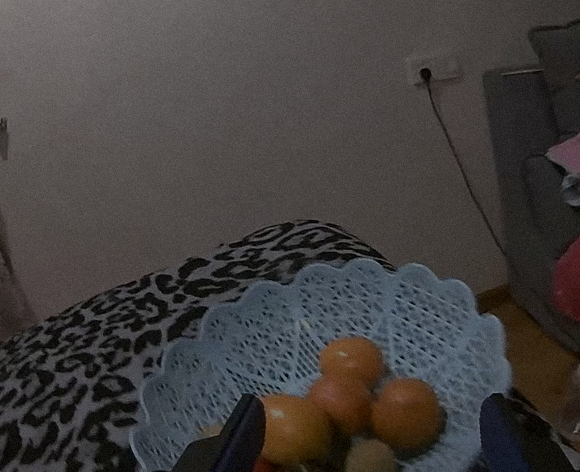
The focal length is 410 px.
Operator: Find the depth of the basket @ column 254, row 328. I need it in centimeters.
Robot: ~30.3cm
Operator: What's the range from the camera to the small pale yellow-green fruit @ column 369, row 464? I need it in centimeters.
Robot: ~17.6cm
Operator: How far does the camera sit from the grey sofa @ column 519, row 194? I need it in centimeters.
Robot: ~118.0cm
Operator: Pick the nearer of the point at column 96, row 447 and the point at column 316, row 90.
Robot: the point at column 96, row 447
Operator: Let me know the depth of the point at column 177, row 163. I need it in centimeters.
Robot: ~119.8cm
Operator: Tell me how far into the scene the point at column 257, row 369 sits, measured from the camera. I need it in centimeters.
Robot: ~28.7cm
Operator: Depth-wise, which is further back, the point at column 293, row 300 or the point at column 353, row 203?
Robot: the point at column 353, row 203
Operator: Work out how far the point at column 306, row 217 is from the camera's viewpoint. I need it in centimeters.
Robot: ~127.1cm
